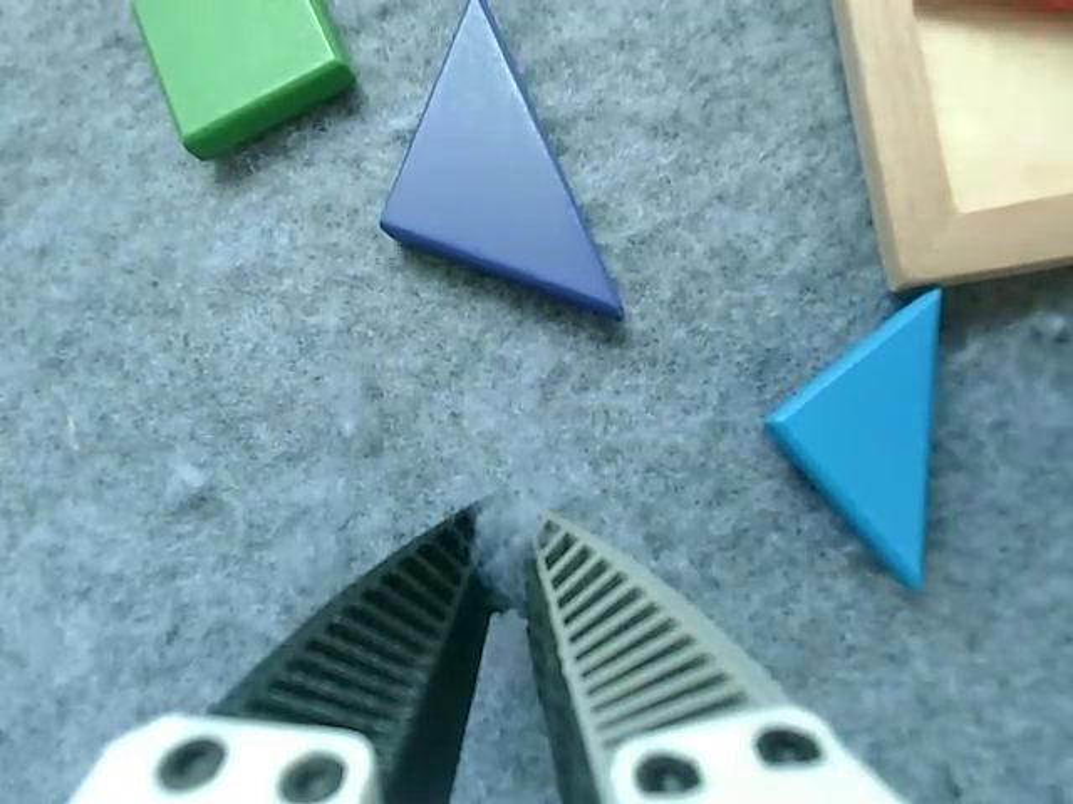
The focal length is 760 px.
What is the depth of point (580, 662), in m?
0.09
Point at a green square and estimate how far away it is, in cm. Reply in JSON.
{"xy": [243, 69], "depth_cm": 14.2}
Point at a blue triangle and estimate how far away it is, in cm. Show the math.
Pixel: (872, 427)
Opposite edges: (768, 428), (931, 439)
Span in pixels = √((931 - 768)² + (439 - 428)²) = 163 px
Real span ≈ 2.4 cm
Distance from the camera = focal length · real span / span in pixels = 760 · 2.4 / 163 = 11.2 cm
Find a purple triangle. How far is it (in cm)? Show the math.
Pixel: (495, 186)
Opposite edges: (385, 232), (553, 156)
Span in pixels = √((553 - 385)² + (232 - 156)²) = 184 px
Real span ≈ 3.2 cm
Distance from the camera = focal length · real span / span in pixels = 760 · 3.2 / 184 = 13.2 cm
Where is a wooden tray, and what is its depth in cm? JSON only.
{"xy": [904, 151], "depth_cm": 12.1}
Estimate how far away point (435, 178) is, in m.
0.13
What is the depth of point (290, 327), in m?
0.14
